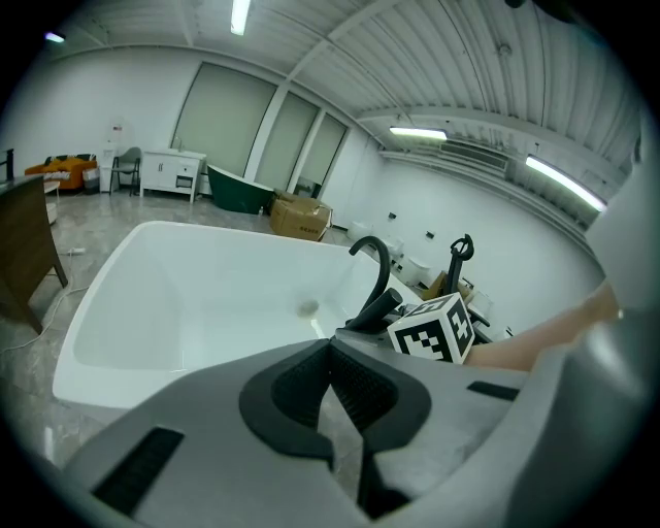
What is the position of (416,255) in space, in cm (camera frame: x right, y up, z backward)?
(202.5, 21.2, -337.7)

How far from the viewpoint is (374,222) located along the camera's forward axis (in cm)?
427.2

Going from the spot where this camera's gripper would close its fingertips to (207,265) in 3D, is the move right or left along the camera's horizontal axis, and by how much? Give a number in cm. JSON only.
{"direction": "left", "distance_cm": 62.8}

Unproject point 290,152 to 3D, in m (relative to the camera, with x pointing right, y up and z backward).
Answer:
(-0.867, 2.476, -2.946)

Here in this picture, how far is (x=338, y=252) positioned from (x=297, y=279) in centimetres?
36.4

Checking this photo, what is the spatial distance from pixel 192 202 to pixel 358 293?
9.999 feet

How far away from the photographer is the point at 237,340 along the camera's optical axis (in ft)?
2.432

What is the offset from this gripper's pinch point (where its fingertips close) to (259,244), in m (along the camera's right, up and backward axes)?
(-0.390, 0.159, -0.691)

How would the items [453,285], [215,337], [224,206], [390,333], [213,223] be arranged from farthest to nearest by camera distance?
[224,206], [213,223], [453,285], [215,337], [390,333]

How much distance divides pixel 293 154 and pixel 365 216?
2.611 m

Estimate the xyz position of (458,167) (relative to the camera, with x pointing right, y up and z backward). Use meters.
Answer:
(2.533, 1.909, -2.252)

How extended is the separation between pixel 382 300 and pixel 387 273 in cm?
11.7

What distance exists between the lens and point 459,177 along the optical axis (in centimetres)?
250.4

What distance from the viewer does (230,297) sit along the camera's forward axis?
2.601ft

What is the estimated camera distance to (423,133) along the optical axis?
2013mm

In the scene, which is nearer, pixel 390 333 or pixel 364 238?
pixel 390 333

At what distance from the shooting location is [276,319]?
0.957m

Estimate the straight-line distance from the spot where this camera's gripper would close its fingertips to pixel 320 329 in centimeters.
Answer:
101.4

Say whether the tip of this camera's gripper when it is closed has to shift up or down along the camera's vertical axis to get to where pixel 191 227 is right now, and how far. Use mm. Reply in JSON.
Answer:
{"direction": "up", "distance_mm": 228}

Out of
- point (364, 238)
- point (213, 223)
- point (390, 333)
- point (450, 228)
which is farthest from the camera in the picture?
point (450, 228)

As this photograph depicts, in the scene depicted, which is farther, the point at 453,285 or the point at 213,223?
the point at 213,223

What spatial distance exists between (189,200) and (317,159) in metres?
2.888

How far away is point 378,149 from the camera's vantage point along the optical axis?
3698mm

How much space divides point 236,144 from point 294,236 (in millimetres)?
2269

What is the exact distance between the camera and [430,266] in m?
3.101

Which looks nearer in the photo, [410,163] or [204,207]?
[204,207]

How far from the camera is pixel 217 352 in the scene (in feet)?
2.090
